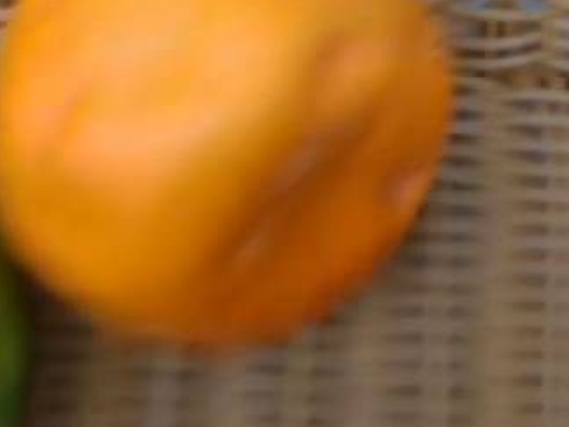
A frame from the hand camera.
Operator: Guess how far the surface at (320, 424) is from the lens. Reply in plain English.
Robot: Close to 8.0 inches.
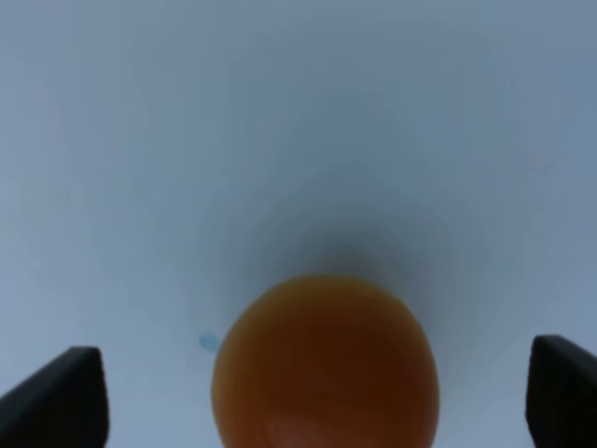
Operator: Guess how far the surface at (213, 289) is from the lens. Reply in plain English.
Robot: Close to 7.6 inches.
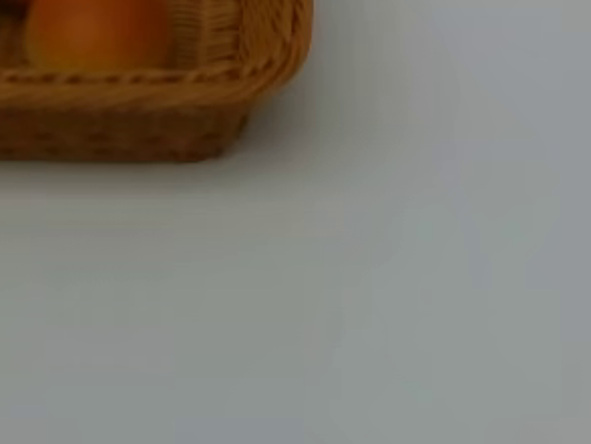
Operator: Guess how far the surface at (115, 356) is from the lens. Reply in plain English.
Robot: Close to 17.3 inches.
